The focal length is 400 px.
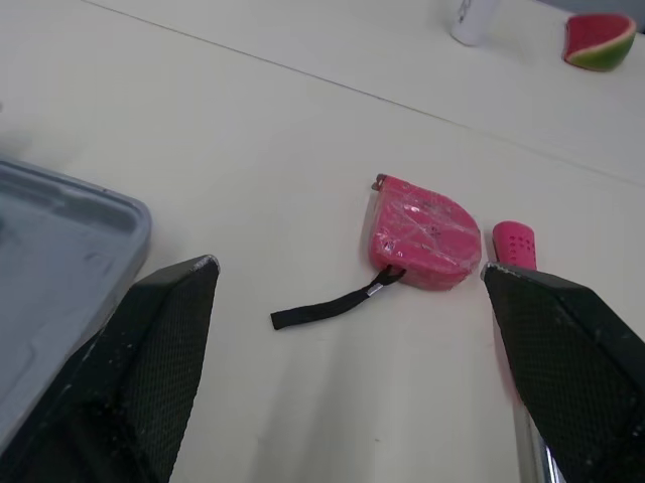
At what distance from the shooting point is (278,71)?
0.295m

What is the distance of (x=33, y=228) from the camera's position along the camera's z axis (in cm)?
16.4

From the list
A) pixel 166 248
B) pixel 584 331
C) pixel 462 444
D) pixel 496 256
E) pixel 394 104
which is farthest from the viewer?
pixel 394 104

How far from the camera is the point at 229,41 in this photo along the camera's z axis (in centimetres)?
30.7

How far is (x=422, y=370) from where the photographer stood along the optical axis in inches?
6.73

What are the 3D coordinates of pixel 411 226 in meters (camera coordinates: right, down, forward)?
(0.044, -0.009, 0.199)

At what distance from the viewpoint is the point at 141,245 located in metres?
0.159

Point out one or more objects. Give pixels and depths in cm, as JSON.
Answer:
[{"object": "tape measure", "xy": [423, 233], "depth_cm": 19.8}, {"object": "hammer", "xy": [516, 243], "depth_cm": 21.4}]

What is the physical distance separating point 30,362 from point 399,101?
281mm

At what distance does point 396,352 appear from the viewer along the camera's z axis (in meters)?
0.174

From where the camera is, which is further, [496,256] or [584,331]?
[496,256]

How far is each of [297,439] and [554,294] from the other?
108mm

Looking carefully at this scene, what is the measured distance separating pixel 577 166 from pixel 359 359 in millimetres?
252

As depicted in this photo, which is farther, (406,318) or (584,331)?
(406,318)

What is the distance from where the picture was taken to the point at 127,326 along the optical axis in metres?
0.064

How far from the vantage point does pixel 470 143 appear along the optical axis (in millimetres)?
291

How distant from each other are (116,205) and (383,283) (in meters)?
0.126

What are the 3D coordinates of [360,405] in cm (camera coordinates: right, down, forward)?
(1.4, 6.4, 15.6)
